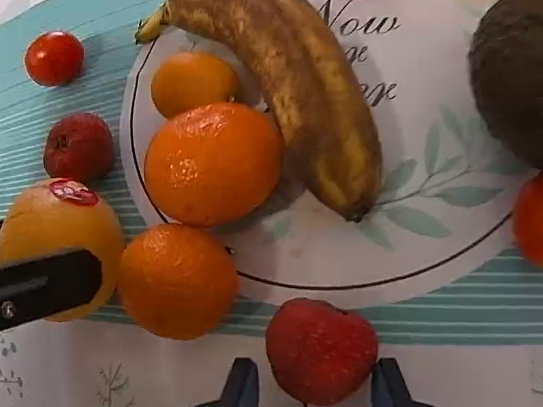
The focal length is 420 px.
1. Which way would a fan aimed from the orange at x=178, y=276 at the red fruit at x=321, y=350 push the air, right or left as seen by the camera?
right
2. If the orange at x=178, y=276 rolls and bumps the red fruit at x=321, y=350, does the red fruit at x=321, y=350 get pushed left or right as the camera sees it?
right
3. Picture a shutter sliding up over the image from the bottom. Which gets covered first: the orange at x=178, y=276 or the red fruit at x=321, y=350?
the red fruit
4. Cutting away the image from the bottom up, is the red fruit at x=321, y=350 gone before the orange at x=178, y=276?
yes
